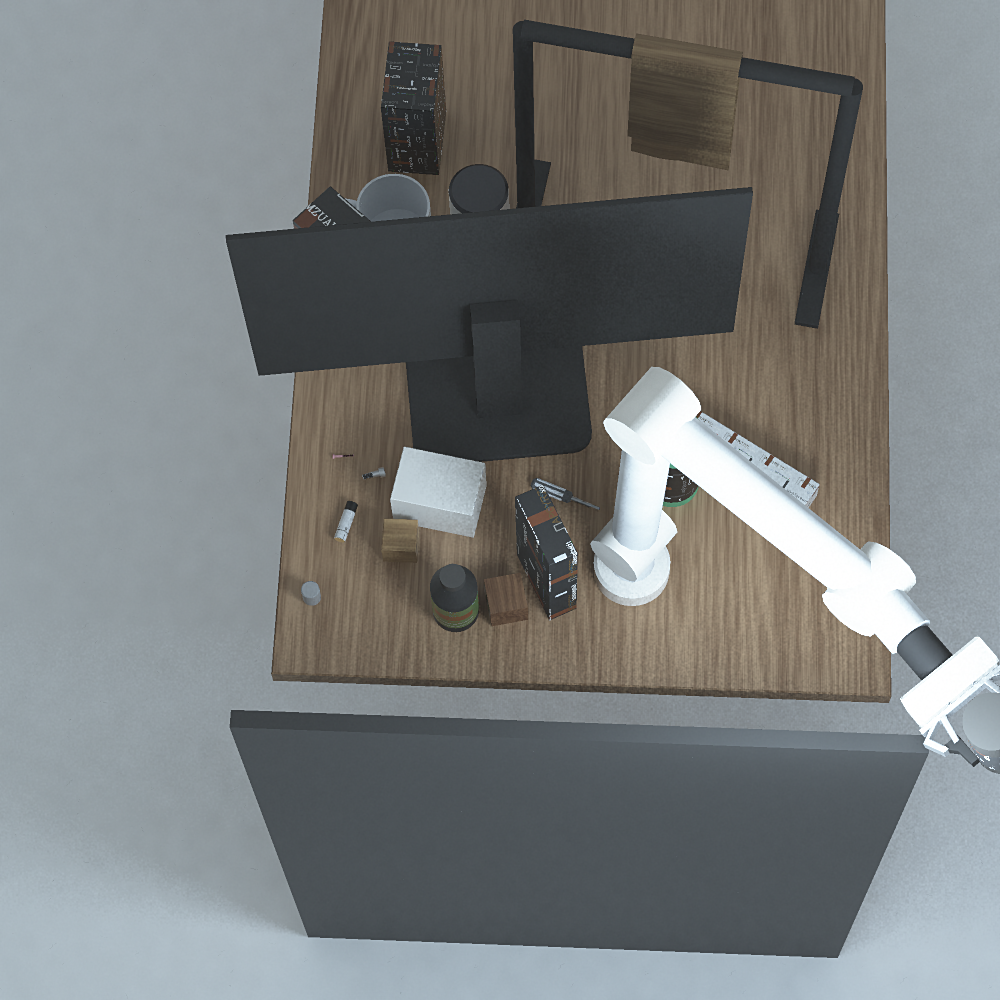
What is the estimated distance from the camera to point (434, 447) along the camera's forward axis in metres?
3.375

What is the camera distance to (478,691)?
13.383ft

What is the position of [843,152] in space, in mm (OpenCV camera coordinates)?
(393, -398, 3158)

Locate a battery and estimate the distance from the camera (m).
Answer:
[346,521], 3.337 m

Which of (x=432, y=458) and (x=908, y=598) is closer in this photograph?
(x=908, y=598)

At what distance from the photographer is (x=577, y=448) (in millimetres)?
3371

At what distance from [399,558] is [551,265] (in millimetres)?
447

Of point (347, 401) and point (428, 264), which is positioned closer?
point (428, 264)

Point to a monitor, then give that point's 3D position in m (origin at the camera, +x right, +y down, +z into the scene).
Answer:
[494, 306], at (-0.006, -0.221, 3.145)

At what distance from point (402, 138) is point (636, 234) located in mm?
523

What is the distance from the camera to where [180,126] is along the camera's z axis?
174.79 inches

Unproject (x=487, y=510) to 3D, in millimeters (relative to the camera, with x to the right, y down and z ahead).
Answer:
(-15, 13, 3354)

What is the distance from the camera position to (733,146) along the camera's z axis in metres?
3.532

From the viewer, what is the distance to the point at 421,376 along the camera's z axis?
3.410 meters

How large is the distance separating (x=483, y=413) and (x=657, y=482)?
44.6cm

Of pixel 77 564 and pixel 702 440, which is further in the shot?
pixel 77 564

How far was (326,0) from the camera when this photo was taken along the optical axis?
362.3 centimetres

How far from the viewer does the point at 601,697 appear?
407.2 cm

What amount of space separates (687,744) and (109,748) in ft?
4.378
